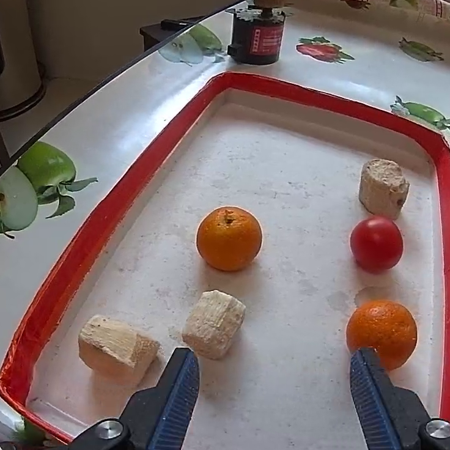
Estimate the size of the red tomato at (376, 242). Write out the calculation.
True size: about 3.2 cm
Opposite edges: (367, 218), (386, 269)
Size in the image = sqrt((386 - 367)^2 + (269 - 218)^2) = 54 px
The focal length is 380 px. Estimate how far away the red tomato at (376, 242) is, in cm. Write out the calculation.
Distance = focal length * true size / size in the image = 380 * 3.2 / 54 = 22.5 cm
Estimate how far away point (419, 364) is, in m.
0.19
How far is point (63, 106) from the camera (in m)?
1.54
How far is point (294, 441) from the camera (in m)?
0.16
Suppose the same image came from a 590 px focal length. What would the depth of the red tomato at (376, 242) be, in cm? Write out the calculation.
Distance = focal length * true size / size in the image = 590 * 3.2 / 54 = 35.0 cm
